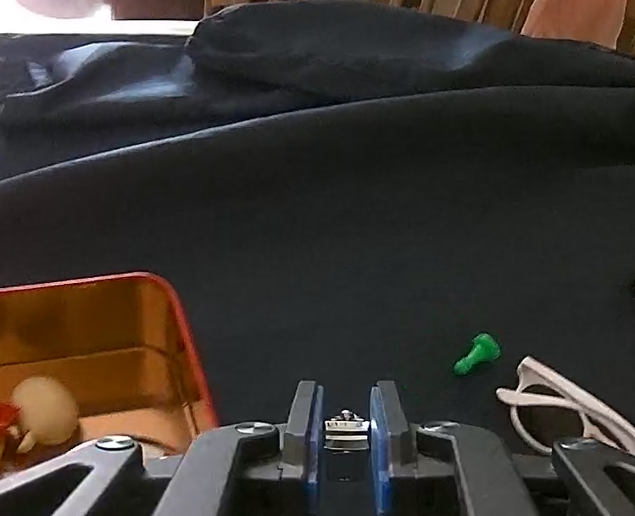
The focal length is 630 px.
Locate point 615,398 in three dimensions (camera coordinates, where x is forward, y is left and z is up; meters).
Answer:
(0.341, -0.175, -0.084)

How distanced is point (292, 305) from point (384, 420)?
0.771 feet

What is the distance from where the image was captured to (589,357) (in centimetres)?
36.0

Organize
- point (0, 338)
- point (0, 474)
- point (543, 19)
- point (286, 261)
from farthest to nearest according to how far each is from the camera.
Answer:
point (543, 19) → point (286, 261) → point (0, 338) → point (0, 474)

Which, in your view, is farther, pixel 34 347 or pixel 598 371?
pixel 598 371

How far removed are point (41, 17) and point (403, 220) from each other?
2185 mm

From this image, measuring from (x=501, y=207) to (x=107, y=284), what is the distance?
290mm

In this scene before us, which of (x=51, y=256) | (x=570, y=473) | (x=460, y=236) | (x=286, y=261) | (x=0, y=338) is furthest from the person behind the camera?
(x=460, y=236)

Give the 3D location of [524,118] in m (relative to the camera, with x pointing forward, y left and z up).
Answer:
(0.459, -0.157, 0.106)

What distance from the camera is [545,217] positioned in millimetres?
443

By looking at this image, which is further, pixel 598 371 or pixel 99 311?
pixel 598 371

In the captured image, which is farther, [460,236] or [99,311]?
[460,236]

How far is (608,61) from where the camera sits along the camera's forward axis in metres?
0.528

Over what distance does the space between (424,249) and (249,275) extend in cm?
11.4

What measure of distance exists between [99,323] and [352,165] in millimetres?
202

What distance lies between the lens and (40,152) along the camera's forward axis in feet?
1.286

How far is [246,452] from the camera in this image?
0.329 feet

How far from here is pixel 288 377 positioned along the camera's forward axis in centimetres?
31.5

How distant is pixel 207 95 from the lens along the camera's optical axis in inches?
18.29

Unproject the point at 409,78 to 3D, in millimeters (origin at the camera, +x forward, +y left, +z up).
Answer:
(482, -72, 141)

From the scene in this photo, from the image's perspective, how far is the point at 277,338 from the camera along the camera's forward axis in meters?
0.330

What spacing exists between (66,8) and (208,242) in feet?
7.306

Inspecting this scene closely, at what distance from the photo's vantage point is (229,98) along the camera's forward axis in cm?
46.2
